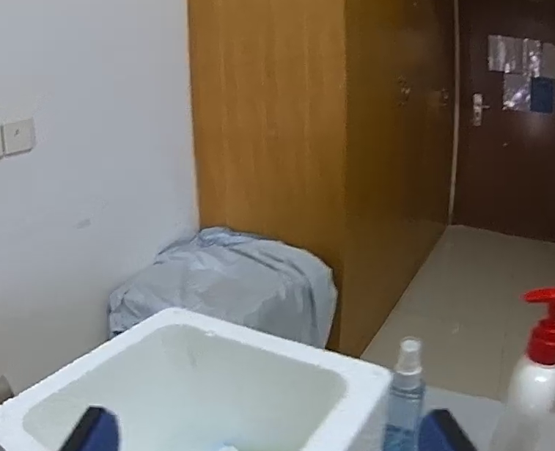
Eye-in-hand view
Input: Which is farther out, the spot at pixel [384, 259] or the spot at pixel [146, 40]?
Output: spot at pixel [384, 259]
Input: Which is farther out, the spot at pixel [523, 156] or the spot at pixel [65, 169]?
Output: spot at pixel [523, 156]
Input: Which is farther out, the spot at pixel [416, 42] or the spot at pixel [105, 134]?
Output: spot at pixel [416, 42]
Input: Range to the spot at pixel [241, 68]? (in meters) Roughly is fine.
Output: 1.4
